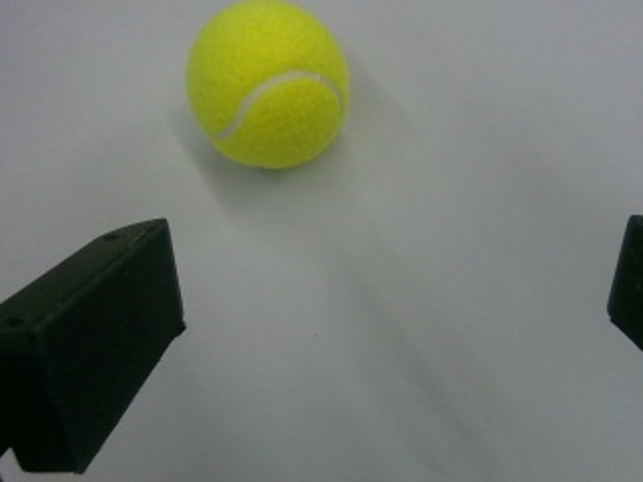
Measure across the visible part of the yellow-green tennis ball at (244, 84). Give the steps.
Actual span ≈ 6.2 cm
Edges: (187, 84), (348, 84)
Apparent span = 348 − 187 = 161 px
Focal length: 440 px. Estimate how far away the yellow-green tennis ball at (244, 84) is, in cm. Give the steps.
Distance = focal length × actual span ÷ apparent span = 440 × 6.2 ÷ 161 = 16.9 cm
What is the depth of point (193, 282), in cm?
18.7
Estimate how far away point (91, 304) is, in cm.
6.3
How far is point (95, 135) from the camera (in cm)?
20.9
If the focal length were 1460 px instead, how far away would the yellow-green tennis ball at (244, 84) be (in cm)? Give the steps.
Distance = focal length × actual span ÷ apparent span = 1460 × 6.2 ÷ 161 = 56.2 cm
